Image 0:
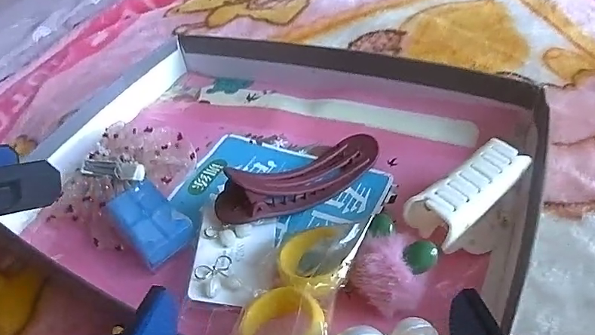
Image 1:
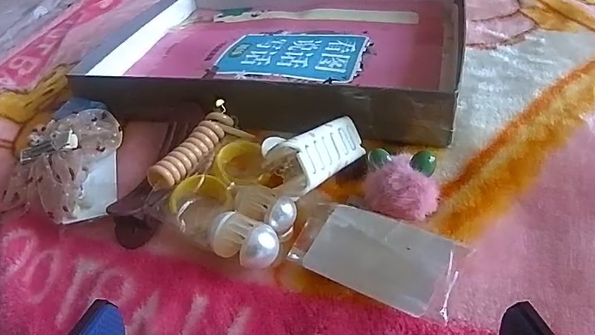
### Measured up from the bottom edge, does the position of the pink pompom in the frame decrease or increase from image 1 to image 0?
Decrease

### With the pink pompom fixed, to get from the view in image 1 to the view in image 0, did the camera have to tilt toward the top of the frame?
Yes

